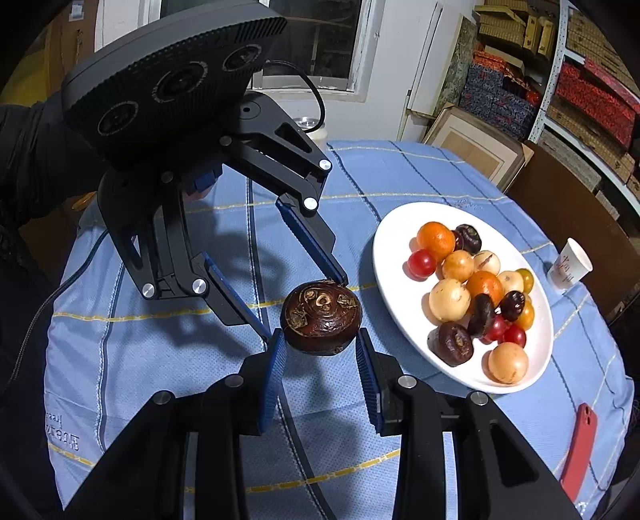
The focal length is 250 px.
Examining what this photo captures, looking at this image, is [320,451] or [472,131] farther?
[472,131]

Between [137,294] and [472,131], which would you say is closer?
[137,294]

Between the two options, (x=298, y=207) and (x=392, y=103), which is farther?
(x=392, y=103)

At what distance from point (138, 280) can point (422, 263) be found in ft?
0.794

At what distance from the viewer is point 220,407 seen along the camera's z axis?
0.204ft

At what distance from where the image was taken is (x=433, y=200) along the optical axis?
38.8 cm

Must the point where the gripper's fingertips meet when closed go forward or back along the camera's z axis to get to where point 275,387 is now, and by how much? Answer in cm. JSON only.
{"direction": "back", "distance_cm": 4.3}

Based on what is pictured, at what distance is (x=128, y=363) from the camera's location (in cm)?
16.2

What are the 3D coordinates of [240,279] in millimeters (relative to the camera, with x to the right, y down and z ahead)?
(-83, 7, 241)

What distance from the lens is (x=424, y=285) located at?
0.251 meters

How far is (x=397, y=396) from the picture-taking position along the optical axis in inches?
2.89

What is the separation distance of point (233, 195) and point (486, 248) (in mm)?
378

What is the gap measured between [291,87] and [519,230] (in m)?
1.247

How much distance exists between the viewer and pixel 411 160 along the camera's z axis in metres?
0.482

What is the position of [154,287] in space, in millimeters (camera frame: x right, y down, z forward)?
(-84, 7, 103)

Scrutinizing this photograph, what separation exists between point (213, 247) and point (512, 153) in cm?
137.0

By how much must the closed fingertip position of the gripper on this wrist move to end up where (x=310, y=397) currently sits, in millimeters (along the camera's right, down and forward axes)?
(-10, 62, 47)

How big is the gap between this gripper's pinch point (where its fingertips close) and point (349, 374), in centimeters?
8.3

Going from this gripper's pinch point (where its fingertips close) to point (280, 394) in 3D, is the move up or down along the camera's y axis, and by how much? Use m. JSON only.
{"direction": "down", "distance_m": 0.059}

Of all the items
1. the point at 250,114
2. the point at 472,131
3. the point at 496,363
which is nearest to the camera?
the point at 250,114

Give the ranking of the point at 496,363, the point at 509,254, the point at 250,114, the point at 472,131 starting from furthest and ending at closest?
the point at 472,131 → the point at 509,254 → the point at 496,363 → the point at 250,114

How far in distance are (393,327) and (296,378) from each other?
102mm

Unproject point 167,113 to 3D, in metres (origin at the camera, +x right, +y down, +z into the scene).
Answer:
(-0.059, -0.061, 0.066)

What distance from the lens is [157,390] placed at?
15.5 centimetres

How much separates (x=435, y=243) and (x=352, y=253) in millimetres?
96

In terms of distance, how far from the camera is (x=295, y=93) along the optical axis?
1.026 m

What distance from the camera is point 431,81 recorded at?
1.054 metres
